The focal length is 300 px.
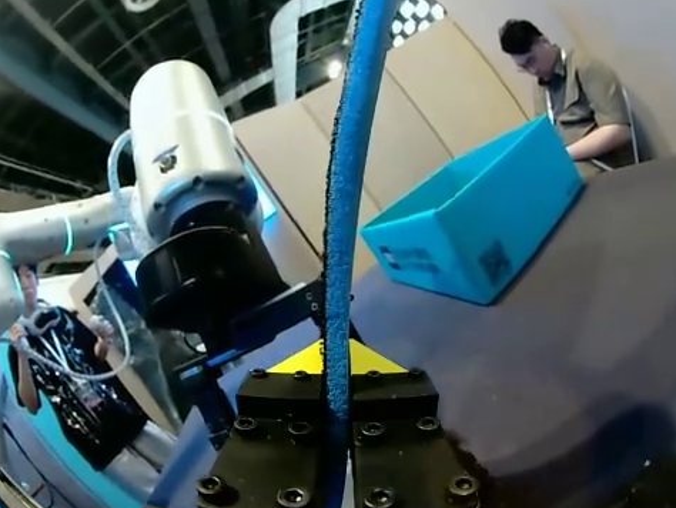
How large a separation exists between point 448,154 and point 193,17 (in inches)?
163.46

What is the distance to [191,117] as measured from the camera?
0.663 feet

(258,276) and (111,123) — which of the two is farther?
(111,123)

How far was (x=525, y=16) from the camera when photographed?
38.37 inches

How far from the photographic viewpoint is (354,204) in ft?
0.245

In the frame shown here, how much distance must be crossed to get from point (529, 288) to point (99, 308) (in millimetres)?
2825

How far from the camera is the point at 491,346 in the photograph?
278 mm

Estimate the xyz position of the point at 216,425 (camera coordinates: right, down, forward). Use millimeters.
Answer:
(-83, 120, 170)

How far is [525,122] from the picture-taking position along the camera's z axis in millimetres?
2025

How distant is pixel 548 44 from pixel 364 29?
1.356 metres

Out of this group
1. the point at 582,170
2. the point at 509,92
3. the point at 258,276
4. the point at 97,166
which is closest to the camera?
the point at 258,276

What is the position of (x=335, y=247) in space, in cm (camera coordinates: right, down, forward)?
(-0.1, -0.2, 7.7)

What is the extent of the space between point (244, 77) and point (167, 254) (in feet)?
20.308

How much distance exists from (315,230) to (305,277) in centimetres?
31.7

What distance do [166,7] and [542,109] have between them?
4609mm

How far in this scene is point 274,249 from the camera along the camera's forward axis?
188.4 cm

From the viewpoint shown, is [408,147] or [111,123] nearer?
[408,147]

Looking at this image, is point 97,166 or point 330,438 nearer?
point 330,438

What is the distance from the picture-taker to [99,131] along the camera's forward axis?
3501 mm

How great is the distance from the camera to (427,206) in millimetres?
711

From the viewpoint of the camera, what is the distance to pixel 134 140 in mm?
205

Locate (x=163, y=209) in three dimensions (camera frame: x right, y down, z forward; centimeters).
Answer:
(-12.2, -2.9, 18.3)

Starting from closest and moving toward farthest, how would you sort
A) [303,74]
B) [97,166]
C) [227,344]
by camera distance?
[227,344], [97,166], [303,74]
